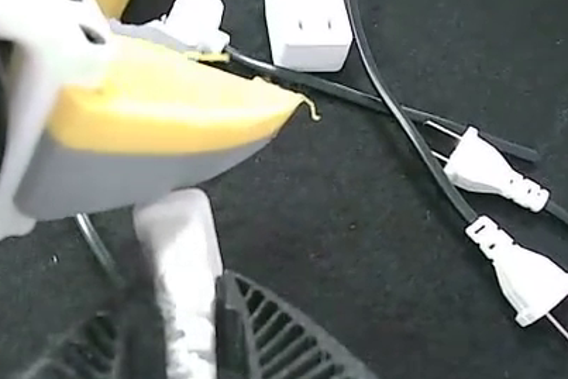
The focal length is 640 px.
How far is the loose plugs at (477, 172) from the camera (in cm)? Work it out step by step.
Real size ≈ 1.9 cm
Edge pixels: (463, 189), (496, 151)
Size in the image = √((496 − 463)² + (189 − 151)²) = 50 px
Distance from the camera = focal length × real size / size in the image = 640 × 1.9 / 50 = 24.3 cm
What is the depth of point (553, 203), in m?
0.239
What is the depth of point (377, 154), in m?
0.247
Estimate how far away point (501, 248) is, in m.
0.222
